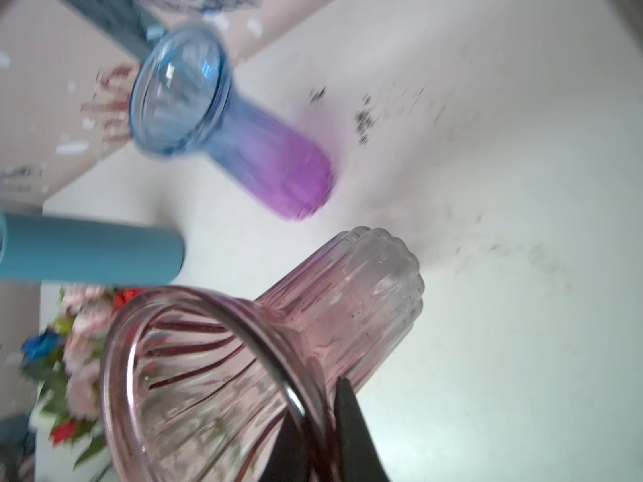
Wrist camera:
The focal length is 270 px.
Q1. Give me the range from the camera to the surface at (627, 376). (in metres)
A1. From where the picture was taken, the surface at (627, 376) is about 0.243 metres away.

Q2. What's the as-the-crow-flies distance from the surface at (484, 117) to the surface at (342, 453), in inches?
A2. The actual distance between the surface at (484, 117) and the surface at (342, 453) is close to 14.4 inches.

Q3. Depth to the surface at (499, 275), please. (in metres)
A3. The estimated depth of the surface at (499, 275) from the camera is 0.292 metres.

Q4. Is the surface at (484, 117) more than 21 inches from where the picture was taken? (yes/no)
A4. No

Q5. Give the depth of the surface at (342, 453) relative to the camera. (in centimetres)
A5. The distance between the lens and the surface at (342, 453) is 6.4 centimetres.

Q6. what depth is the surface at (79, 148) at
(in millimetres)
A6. From where the picture was taken, the surface at (79, 148) is about 601 millimetres away.

